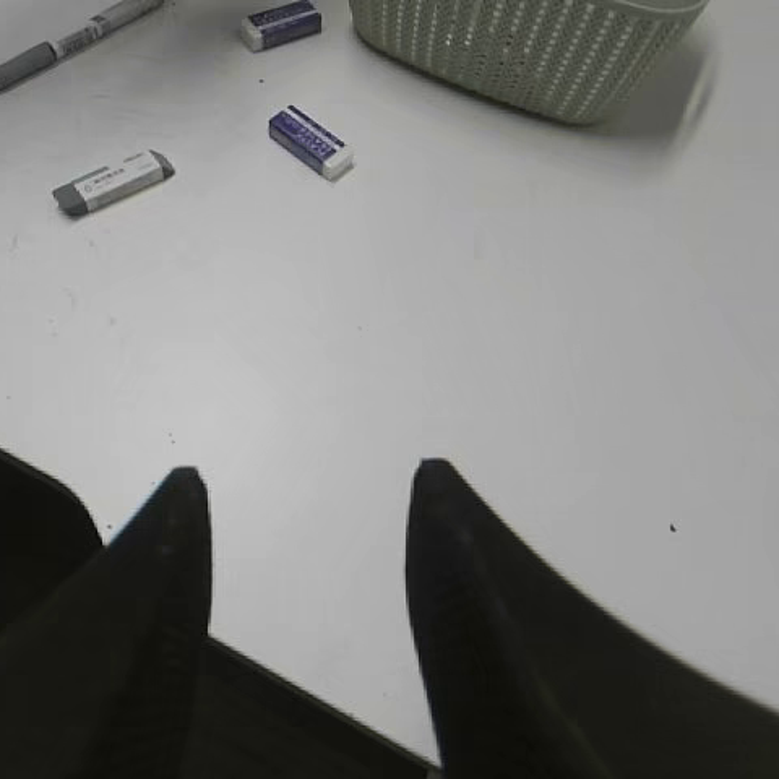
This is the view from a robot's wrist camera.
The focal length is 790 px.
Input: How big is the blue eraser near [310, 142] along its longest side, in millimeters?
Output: 52 mm
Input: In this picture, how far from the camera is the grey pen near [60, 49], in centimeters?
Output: 46.6 cm
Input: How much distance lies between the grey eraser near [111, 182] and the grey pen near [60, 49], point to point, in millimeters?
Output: 111 mm
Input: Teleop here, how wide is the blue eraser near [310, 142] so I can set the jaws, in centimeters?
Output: 2.2 cm
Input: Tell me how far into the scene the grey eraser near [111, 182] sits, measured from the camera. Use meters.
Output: 0.414 m
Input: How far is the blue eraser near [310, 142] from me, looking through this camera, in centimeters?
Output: 43.9 cm
